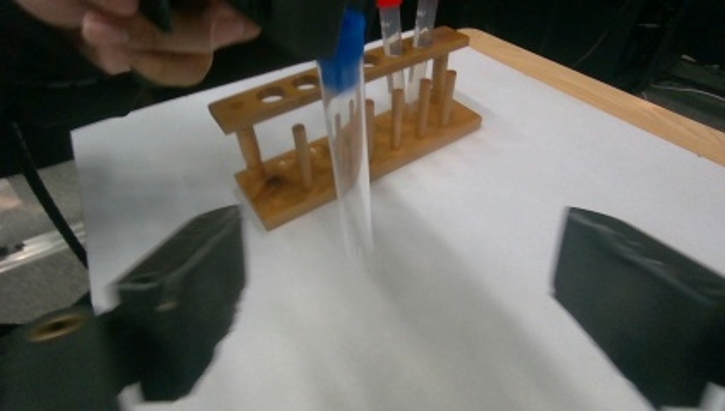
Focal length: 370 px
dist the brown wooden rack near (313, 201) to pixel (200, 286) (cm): 23.7
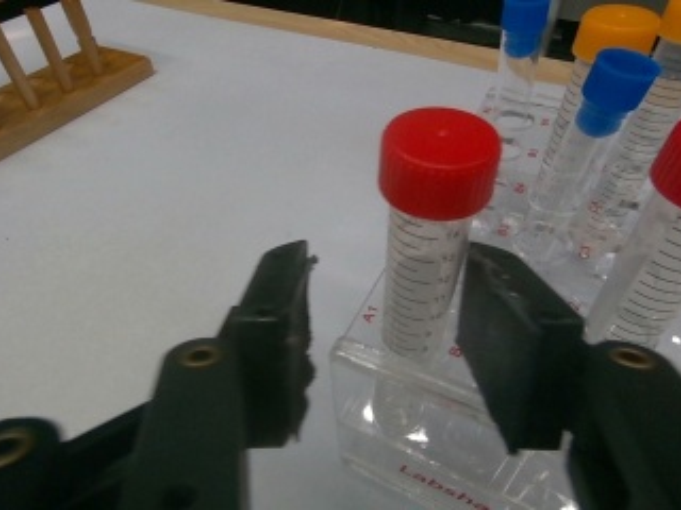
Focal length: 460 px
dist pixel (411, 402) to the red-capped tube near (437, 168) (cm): 6.7
